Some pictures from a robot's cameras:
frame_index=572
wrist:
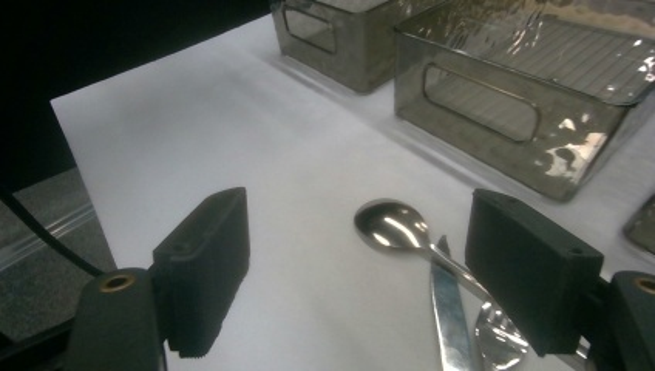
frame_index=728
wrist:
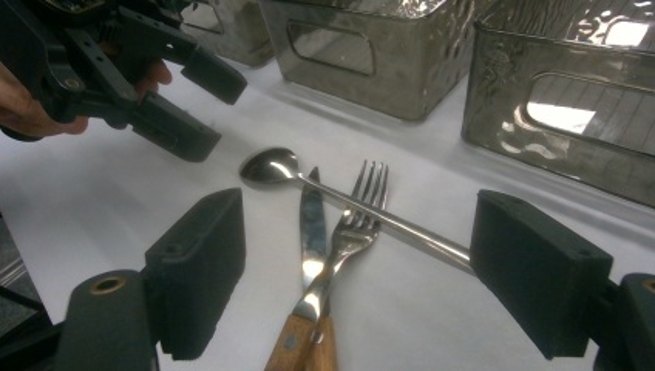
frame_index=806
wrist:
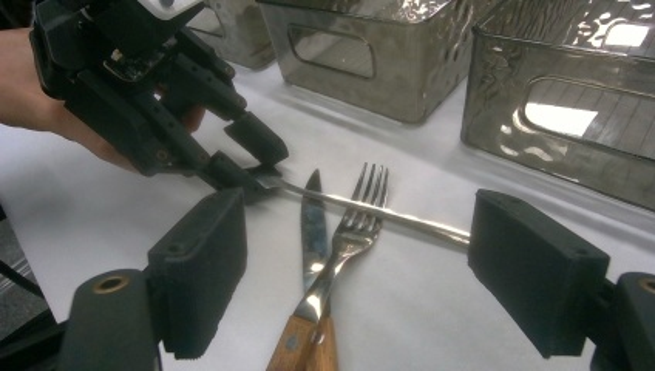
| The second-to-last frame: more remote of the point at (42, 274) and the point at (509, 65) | The point at (42, 274) |
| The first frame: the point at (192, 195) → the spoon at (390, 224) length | 15.2cm |
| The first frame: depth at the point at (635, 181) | 22.0cm |
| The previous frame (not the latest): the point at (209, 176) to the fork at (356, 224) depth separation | 5.3cm |
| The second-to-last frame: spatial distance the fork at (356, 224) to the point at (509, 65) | 11.5cm |
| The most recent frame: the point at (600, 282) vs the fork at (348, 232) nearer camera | The point at (600, 282) |
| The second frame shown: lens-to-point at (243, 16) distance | 30.8cm |
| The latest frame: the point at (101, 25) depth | 14.1cm |
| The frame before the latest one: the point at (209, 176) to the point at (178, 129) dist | 7.9cm |
